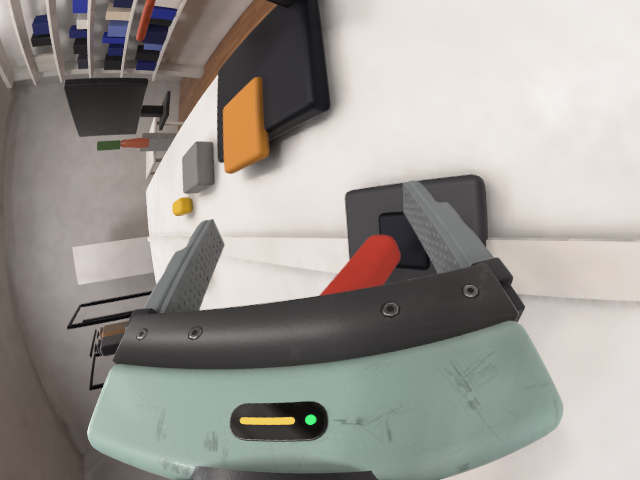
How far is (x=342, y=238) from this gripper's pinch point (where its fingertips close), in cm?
14.2

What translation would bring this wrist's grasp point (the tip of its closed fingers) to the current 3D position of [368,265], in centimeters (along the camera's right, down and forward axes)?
(3.9, 3.1, 2.2)

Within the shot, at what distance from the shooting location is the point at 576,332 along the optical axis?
130mm

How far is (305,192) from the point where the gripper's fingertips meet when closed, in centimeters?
20.5

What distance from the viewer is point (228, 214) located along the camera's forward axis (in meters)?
0.554

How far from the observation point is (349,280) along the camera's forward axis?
0.167 metres

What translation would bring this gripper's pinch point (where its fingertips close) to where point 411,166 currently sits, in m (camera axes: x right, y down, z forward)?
(0.092, -0.053, 0.080)

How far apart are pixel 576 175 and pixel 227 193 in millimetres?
572

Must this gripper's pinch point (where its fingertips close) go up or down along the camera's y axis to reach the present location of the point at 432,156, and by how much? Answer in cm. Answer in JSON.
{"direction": "up", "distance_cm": 5.9}

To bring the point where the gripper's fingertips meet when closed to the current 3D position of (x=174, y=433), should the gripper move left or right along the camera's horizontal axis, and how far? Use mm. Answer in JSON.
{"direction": "left", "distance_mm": 23}

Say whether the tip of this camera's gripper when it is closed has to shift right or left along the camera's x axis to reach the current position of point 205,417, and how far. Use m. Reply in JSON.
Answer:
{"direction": "left", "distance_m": 0.016}

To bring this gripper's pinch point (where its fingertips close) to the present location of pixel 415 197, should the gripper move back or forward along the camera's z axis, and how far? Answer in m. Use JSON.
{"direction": "back", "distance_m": 0.027}

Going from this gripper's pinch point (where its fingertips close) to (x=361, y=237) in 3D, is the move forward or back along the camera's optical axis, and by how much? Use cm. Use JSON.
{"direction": "forward", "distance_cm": 10.4}

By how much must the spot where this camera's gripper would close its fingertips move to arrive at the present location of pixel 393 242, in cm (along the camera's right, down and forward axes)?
(6.0, 1.6, 3.7)

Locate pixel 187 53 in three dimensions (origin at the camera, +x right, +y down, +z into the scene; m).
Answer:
(-1.762, -2.480, 2.651)

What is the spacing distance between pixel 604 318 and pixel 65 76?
6028 millimetres

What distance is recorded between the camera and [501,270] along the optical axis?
0.073 metres

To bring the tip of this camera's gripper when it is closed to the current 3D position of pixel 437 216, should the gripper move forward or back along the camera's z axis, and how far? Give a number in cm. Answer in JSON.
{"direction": "back", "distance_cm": 4.5}

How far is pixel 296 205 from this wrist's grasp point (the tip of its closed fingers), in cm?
22.1

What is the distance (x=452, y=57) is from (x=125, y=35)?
3.270 metres
